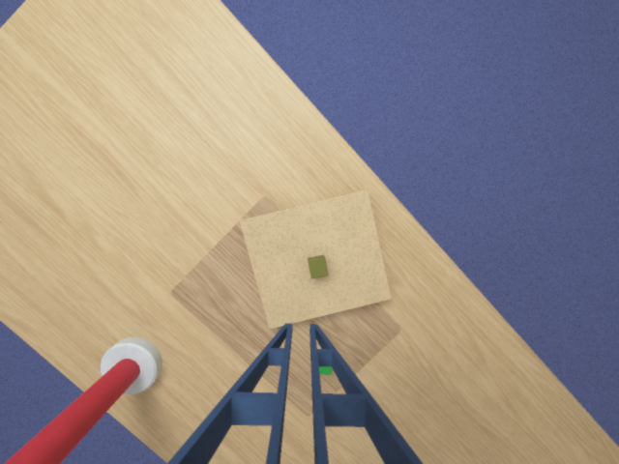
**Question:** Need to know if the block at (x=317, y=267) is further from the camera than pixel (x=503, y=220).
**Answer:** No

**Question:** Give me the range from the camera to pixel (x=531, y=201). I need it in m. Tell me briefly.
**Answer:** The distance from the camera to pixel (x=531, y=201) is 1.285m.

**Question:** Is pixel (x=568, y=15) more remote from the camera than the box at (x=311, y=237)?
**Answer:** Yes

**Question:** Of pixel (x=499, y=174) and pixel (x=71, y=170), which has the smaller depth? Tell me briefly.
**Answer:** Looking at pixel (x=499, y=174) and pixel (x=71, y=170), the camera sits closer to pixel (x=71, y=170).

